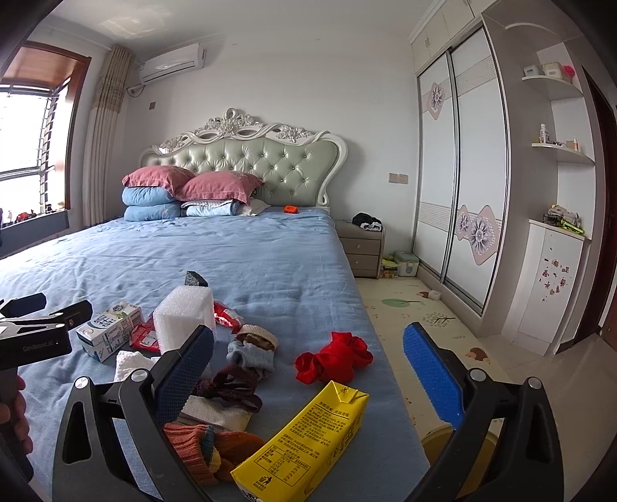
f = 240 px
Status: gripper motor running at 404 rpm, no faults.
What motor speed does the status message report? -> The motor speed is 404 rpm.
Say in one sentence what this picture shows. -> A gripper's jaws reach over a blue-covered bed with cloth items, cartons and other small things scattered on it.
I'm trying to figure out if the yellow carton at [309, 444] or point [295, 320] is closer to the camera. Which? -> the yellow carton at [309, 444]
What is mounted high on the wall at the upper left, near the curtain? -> It is a white air conditioner.
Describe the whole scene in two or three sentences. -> This is a bedroom with a large bed, a tufted headboard with an ornate white frame, and stacked pink and blue bedding. Clothing, a yellow carton and other small items lie on the near part of the bed, where black gripper jaws are in view. A window is on the left, and a white wardrobe with sliding doors and some corner shelves are on the right.
